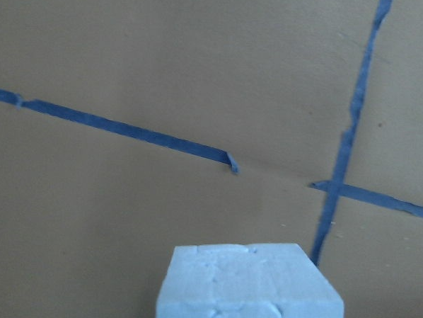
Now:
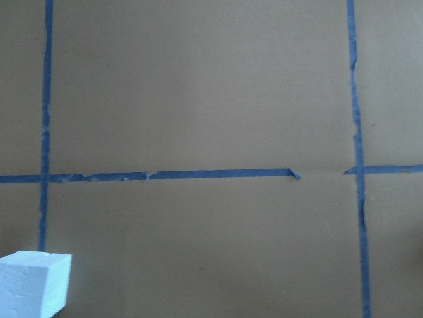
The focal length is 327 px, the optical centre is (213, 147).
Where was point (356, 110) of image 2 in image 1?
[360, 95]
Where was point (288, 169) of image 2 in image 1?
[225, 153]
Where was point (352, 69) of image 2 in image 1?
[375, 27]
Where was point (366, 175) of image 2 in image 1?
[341, 198]
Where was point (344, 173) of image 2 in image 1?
[308, 185]
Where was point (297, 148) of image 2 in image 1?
[249, 125]
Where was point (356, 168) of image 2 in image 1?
[330, 184]
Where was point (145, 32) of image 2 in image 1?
out of view
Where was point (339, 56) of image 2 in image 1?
[362, 1]
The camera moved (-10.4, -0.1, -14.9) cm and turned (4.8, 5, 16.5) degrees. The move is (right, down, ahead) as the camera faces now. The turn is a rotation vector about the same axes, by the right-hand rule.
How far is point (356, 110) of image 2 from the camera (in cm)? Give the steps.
In image 1: (360, 95)
Lens distortion: small
With the camera's turn undone = (360, 95) rotated by (-4.8, -5, -16.5) degrees = (310, 90)
Parallax in x = 310 - 356 = -46 px
Pixels from centre = 310 - 213 = 97 px
Depth = (focal length · move right - pixels from centre · move ahead) / parallax = (327 · (-10.4) - 97 · (-14.9)) / (-46) = (-3400.8 - (-1445.3)) / (-46) = -1955.5 / (-46) = 42.5 cm
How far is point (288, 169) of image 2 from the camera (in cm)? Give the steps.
In image 1: (225, 153)
Lens distortion: small
With the camera's turn undone = (225, 153) rotated by (-4.8, -5, -16.5) degrees = (202, 181)
Parallax in x = 202 - 288 = -86 px
Pixels from centre = 202 - 213 = -11 px
Depth = (focal length · move right - pixels from centre · move ahead) / parallax = (327 · (-10.4) - (-11) · (-14.9)) / (-86) = (-3400.8 - 163.9) / (-86) = -3564.7 / (-86) = 41.4 cm
